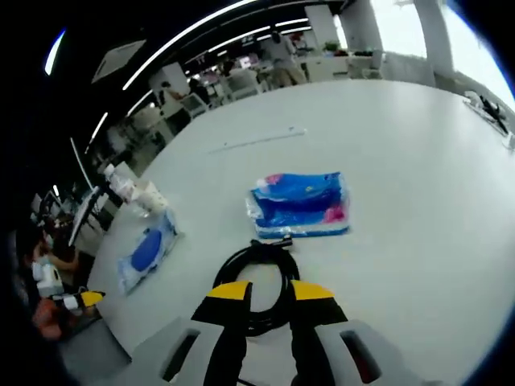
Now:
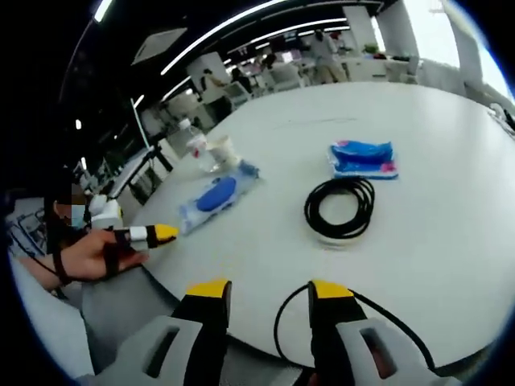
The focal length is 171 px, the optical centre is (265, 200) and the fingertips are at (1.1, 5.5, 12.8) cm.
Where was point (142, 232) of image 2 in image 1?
[73, 301]
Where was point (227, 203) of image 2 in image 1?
[152, 265]
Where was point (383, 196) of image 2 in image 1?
[322, 266]
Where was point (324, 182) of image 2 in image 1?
[240, 251]
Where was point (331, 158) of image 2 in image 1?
[253, 209]
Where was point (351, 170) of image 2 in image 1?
[280, 223]
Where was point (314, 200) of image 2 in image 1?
[226, 276]
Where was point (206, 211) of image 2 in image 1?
[138, 271]
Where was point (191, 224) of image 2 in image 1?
[127, 285]
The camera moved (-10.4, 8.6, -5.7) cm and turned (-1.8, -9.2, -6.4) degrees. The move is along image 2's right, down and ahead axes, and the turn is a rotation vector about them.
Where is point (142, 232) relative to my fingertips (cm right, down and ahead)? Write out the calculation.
In image 1: (73, 301)
Lens distortion: too large to triangulate
Estimated depth ≈ 24.2 cm
Right of the camera ≈ -22.0 cm
Down from the camera ≈ 5.6 cm
Offset = (right, down, depth) - fingertips = (-22.0, 5.6, 24.2) - (1.1, 5.5, 12.8) = (-23.1, 0.1, 11.4) cm
Between the fingers? no
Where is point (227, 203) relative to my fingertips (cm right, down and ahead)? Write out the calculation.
In image 1: (152, 265)
Lens distortion: too large to triangulate
Estimated depth ≈ 34.6 cm
Right of the camera ≈ -7.9 cm
Down from the camera ≈ 0.5 cm
Offset = (right, down, depth) - fingertips = (-7.9, 0.5, 34.6) - (1.1, 5.5, 12.8) = (-9.0, -5.0, 21.8) cm
Between the fingers? no
